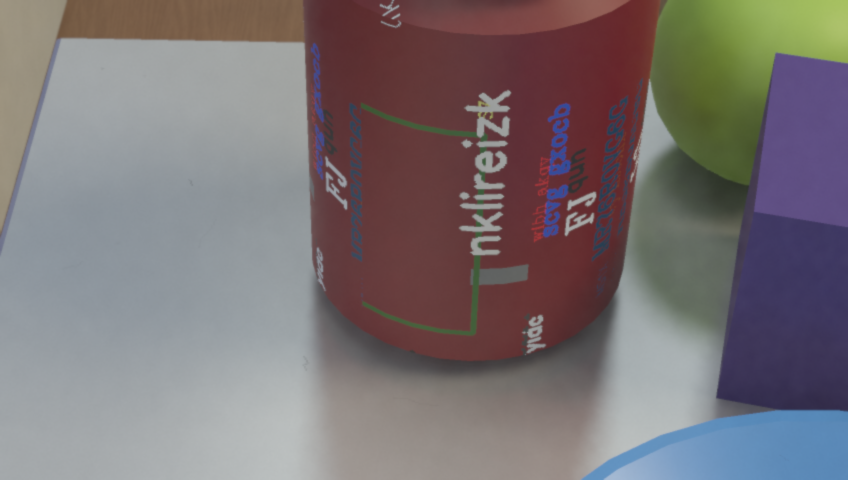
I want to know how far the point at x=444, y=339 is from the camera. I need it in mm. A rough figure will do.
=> 379 mm.
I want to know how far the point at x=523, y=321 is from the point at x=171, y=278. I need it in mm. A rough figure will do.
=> 91 mm.
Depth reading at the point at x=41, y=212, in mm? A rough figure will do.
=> 427 mm.
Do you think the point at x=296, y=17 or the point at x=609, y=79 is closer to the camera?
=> The point at x=609, y=79.
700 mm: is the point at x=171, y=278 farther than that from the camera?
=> Nope.
